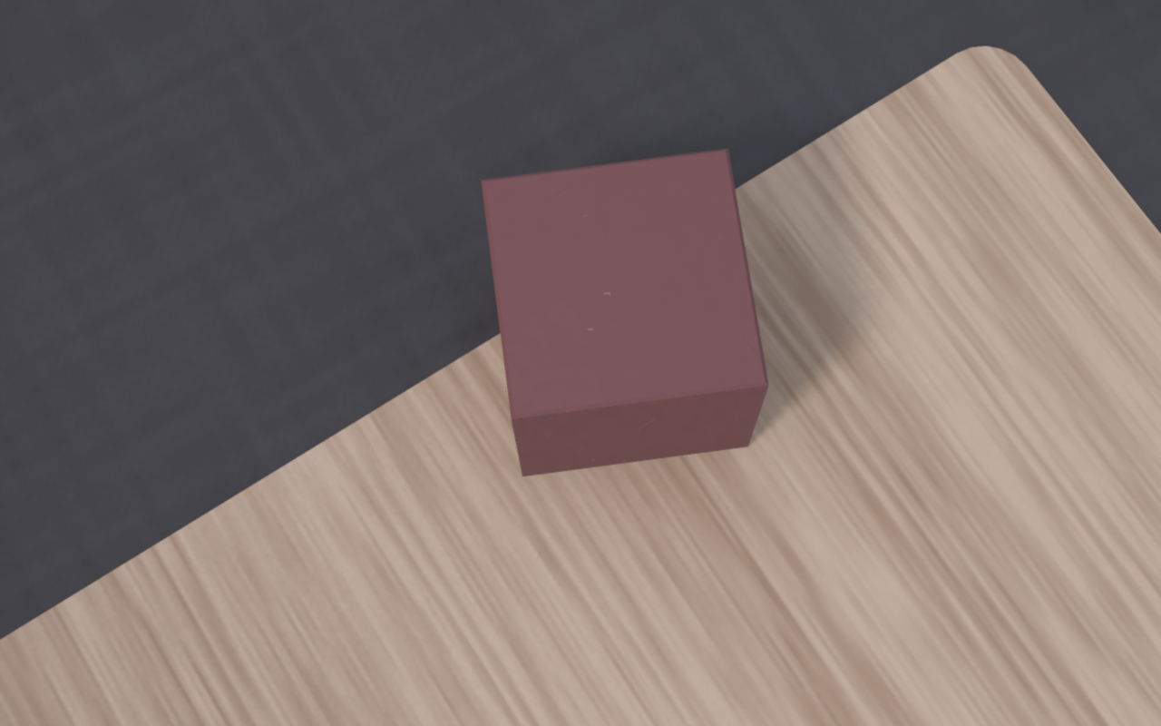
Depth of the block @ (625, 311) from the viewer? 11 inches.
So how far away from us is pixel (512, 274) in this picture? 11 inches.
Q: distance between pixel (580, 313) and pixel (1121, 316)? 4 inches.
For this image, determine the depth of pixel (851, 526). 12 inches.
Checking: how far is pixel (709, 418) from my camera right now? 11 inches.
